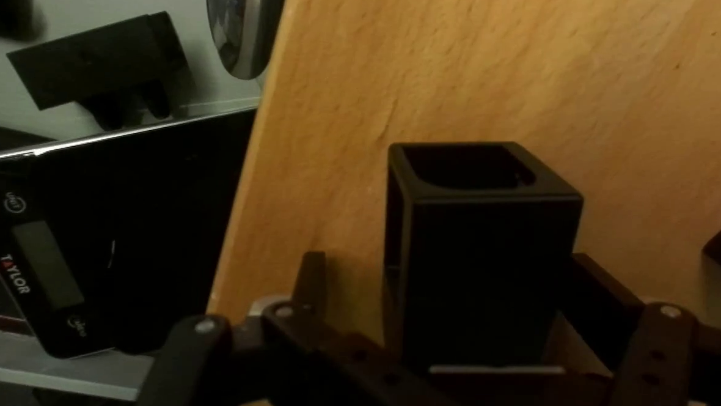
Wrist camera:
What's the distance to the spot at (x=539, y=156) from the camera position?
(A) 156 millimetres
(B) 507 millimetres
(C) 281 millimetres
A
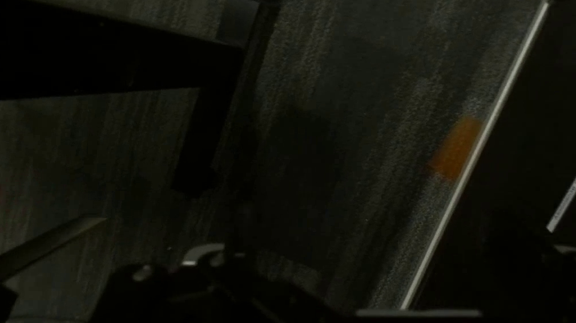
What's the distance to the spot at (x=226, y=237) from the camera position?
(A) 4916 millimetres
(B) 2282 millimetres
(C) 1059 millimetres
C
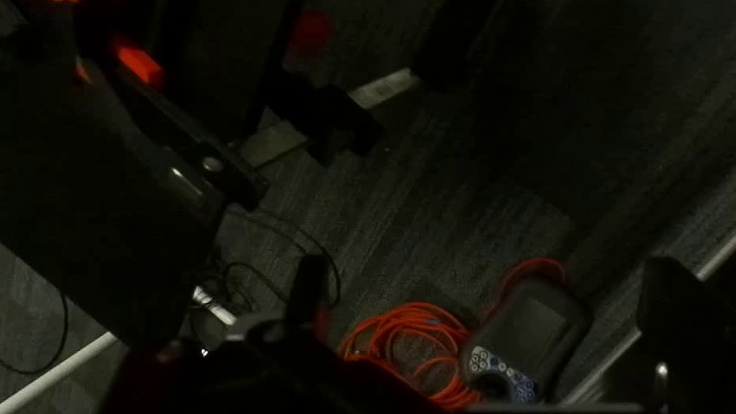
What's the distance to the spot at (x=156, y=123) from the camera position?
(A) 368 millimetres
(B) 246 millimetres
B
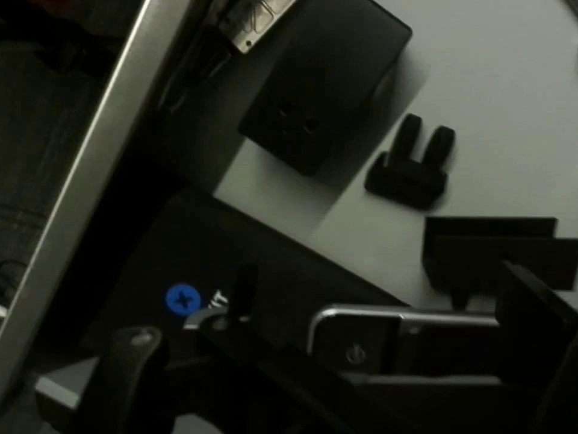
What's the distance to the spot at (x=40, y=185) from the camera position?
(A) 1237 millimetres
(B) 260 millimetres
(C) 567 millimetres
A
